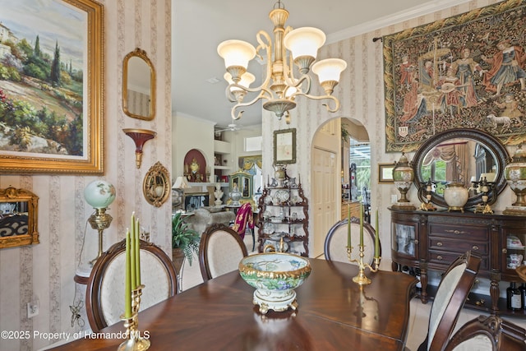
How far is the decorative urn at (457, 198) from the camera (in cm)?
293.0
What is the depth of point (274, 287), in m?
1.25
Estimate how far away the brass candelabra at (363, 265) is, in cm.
161.9
